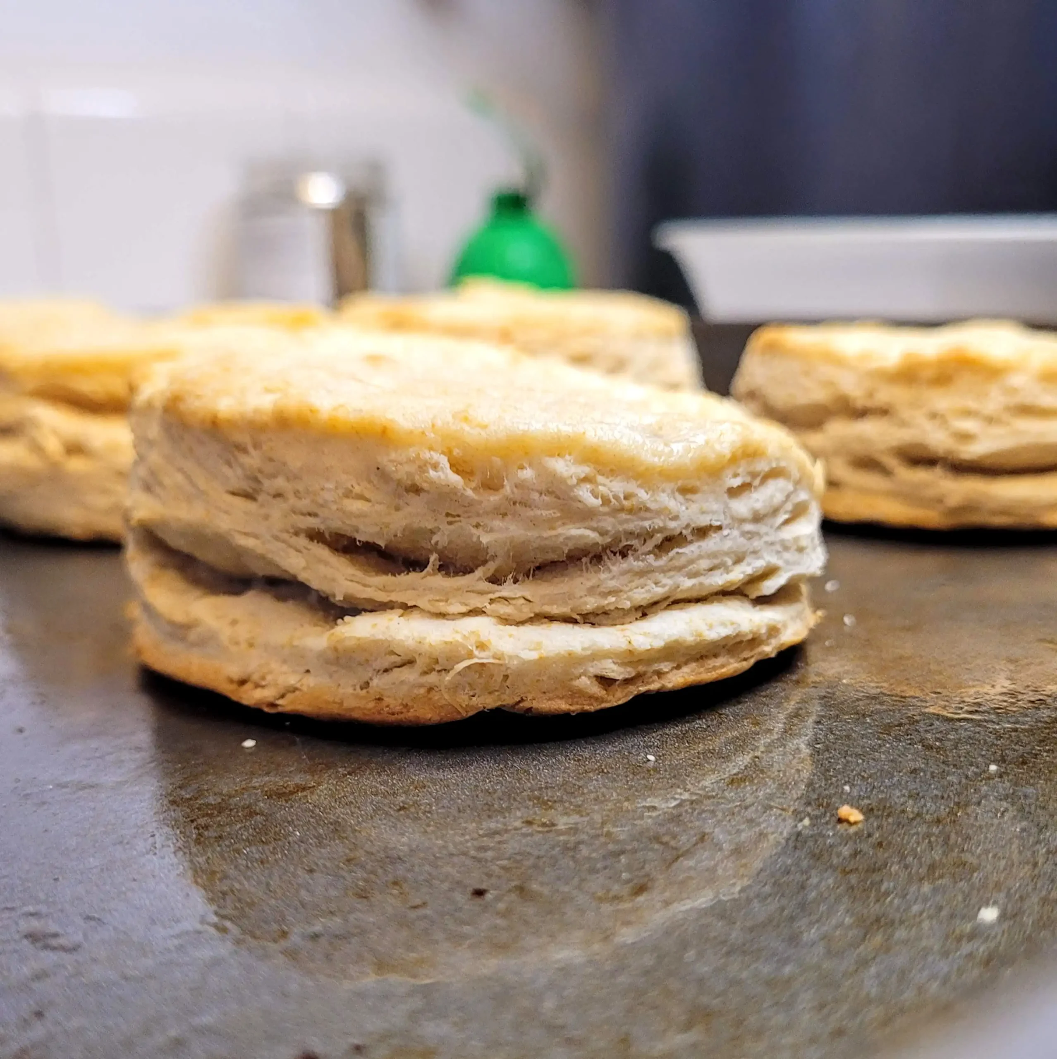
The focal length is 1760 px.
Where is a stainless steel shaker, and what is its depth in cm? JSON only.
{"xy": [316, 232], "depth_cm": 83.6}
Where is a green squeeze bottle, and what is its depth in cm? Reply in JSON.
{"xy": [514, 226], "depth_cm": 91.7}
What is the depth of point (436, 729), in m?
0.468
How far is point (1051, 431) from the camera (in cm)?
59.1
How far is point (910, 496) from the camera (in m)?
0.607
